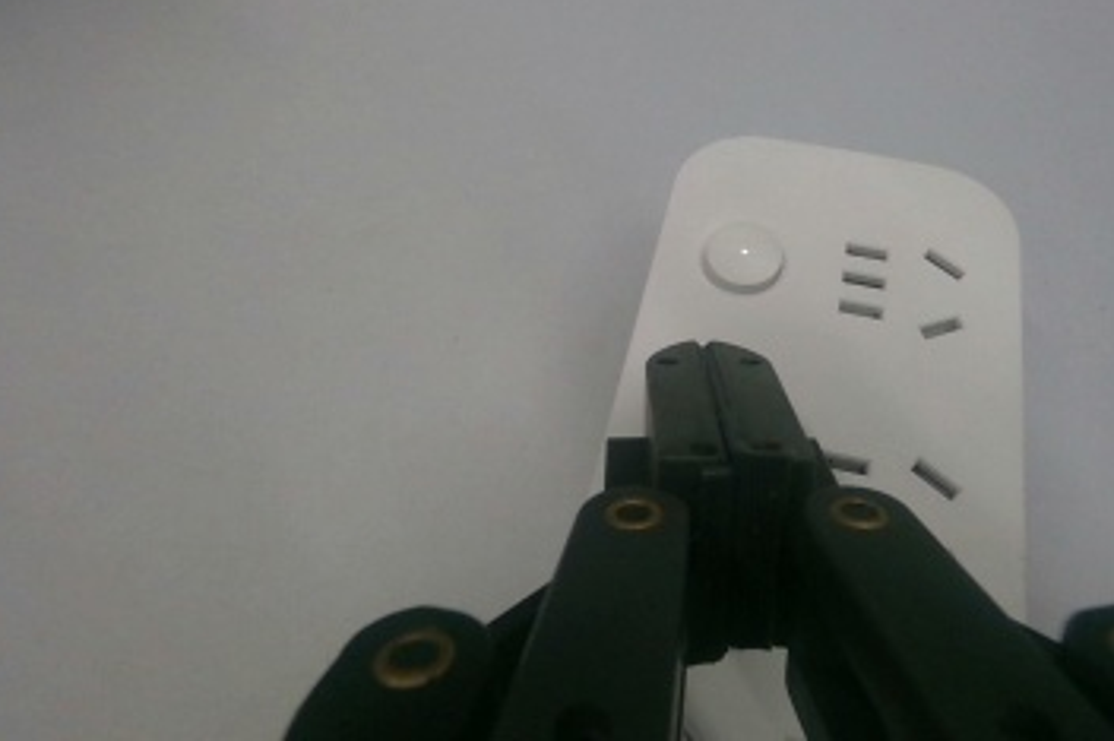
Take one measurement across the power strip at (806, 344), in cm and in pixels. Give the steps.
True size ~ 6.5 cm
Edge pixels: (645, 300), (1020, 404)
Apparent size = sqrt((1020 - 645)**2 + (404 - 300)**2) = 389 px
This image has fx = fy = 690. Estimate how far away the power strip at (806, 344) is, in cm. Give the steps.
Depth = focal length * true size / apparent size = 690 * 6.5 / 389 = 11.5 cm
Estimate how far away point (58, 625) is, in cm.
12.9
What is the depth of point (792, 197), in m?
0.133
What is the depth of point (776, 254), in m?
0.125
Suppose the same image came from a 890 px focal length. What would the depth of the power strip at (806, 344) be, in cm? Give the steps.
Depth = focal length * true size / apparent size = 890 * 6.5 / 389 = 14.9 cm
